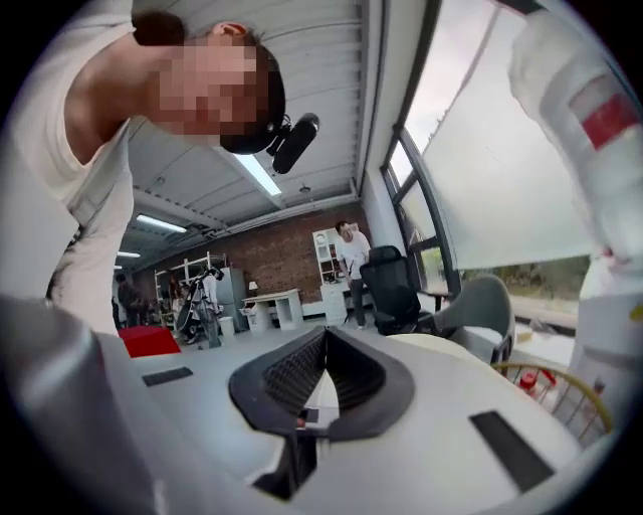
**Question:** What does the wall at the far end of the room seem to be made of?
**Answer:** Reddish-brown brick

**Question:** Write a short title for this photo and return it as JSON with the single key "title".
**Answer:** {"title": "Fisheye View of a Bright Workspace"}

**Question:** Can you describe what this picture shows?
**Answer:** A fisheye view across a pale tabletop shows a person in a white top with a blurred face leaning in close, with another person standing near chairs and large windows in the room behind.

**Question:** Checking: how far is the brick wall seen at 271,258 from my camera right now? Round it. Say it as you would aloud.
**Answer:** three hundred sixty-one centimetres

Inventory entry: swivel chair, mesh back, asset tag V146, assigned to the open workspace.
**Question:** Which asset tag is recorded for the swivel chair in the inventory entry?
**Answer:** V146

